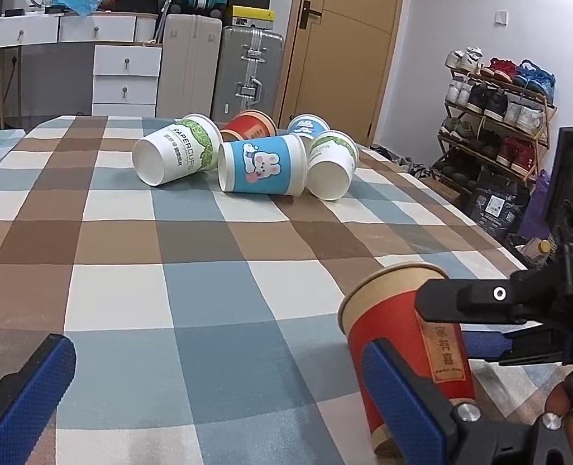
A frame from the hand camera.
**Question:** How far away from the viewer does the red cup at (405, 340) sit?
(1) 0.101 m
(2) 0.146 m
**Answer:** (2)

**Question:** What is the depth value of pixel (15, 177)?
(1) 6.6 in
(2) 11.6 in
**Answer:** (2)

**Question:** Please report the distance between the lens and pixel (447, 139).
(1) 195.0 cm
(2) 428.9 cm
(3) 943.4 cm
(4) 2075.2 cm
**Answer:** (1)

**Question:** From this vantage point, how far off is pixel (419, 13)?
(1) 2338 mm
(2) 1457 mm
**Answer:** (1)

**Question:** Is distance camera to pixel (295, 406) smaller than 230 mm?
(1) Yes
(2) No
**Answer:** (1)

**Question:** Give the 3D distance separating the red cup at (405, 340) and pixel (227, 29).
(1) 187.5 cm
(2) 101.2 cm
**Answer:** (1)

